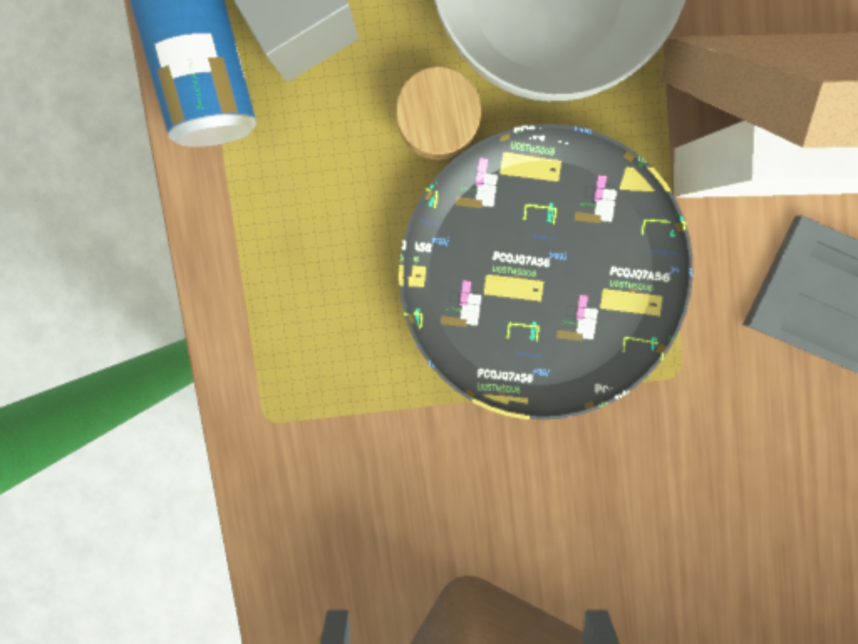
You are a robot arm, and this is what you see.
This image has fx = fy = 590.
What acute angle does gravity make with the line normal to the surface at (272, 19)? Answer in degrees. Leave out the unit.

0

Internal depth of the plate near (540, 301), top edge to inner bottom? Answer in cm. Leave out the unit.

1.8

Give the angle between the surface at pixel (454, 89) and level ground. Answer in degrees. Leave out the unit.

0

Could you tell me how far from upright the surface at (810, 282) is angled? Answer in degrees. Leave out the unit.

90

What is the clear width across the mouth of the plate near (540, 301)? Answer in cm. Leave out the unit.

18.7

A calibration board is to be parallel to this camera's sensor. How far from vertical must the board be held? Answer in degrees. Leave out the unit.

83

